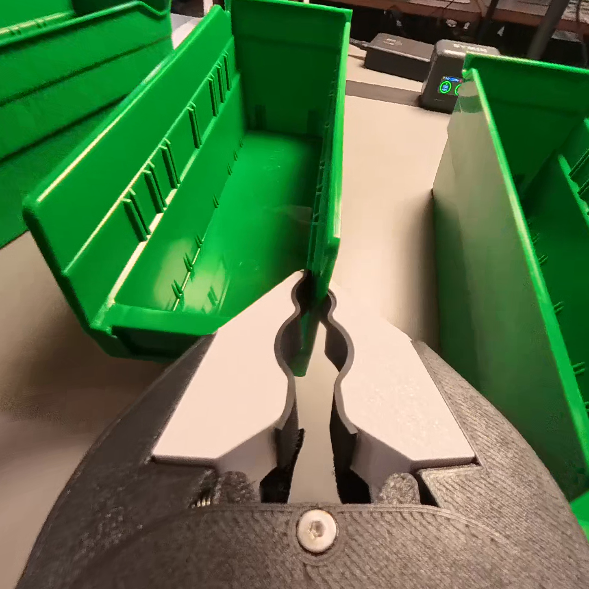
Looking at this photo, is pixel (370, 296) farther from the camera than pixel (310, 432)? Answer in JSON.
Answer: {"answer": true}
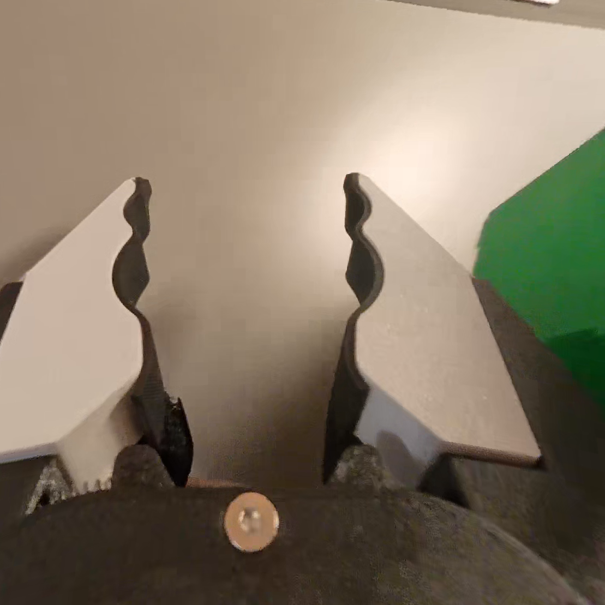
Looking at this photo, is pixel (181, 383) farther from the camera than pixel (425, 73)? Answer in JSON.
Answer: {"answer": false}
